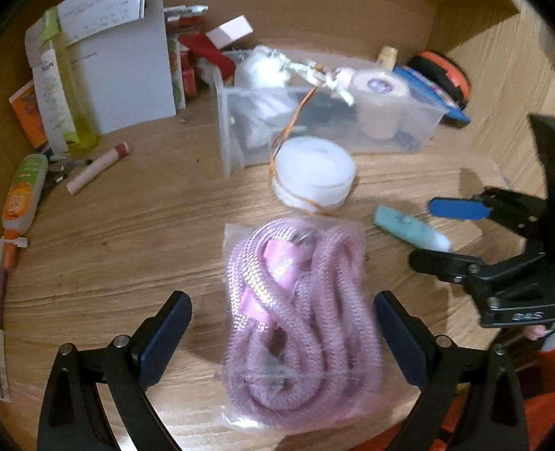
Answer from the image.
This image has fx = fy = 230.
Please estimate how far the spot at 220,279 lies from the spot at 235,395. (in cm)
The distance is about 7.3 cm.
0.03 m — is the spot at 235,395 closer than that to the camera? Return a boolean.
false
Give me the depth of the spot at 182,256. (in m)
Close to 0.145 m.
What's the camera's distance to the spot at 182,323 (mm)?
The depth is 93 mm.
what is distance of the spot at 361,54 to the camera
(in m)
About 0.358 m from the camera.
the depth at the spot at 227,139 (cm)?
About 16.3 cm.
